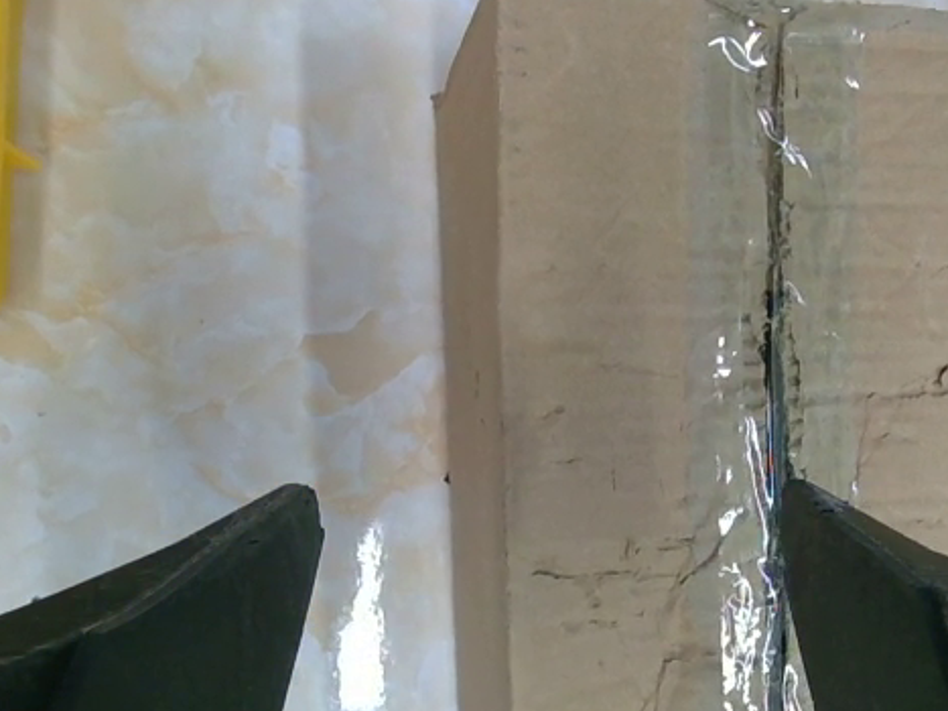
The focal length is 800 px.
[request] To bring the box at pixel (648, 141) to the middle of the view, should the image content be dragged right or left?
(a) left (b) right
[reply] (a)
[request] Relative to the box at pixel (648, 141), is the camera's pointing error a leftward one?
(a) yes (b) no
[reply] (a)
